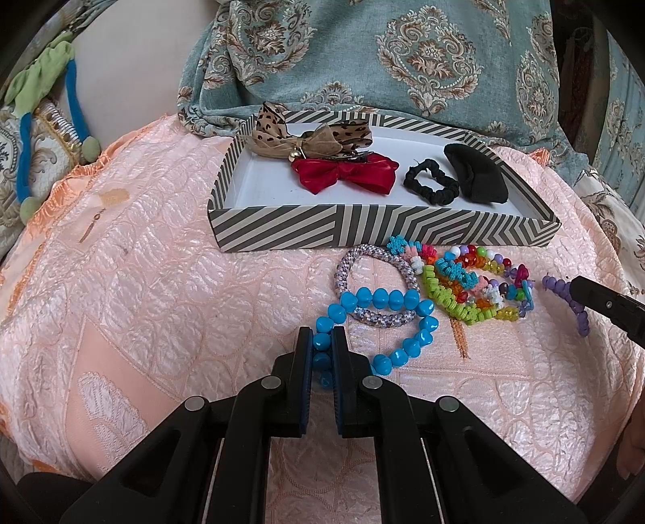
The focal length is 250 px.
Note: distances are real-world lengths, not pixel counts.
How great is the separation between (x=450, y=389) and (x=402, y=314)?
50 millimetres

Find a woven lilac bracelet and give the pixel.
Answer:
(363, 258)

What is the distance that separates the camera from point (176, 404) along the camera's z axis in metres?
0.093

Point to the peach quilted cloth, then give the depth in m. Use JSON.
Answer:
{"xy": [161, 282], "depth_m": 0.138}

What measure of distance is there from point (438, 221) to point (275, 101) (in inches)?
14.29

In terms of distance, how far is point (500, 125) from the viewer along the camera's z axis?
344mm

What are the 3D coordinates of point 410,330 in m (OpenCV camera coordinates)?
(0.049, 0.033, 0.129)

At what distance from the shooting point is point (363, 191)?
21.9 centimetres

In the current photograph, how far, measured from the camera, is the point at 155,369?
0.103 meters

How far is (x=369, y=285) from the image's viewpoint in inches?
5.97

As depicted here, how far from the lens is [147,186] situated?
0.778ft

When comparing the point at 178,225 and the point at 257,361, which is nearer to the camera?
the point at 257,361

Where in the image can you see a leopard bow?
(306, 135)

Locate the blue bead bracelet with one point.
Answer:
(407,300)

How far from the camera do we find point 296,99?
35.3cm

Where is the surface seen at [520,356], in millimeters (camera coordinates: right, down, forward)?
(125, 54, 113)

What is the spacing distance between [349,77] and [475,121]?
257 millimetres

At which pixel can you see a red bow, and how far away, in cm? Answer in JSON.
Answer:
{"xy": [343, 173], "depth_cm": 21.6}

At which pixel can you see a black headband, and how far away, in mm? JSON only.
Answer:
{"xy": [480, 173], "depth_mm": 224}

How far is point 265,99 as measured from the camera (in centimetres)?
34.6

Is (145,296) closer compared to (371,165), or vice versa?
(145,296)

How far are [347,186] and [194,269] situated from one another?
0.152 metres

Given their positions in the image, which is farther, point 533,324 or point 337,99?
point 337,99
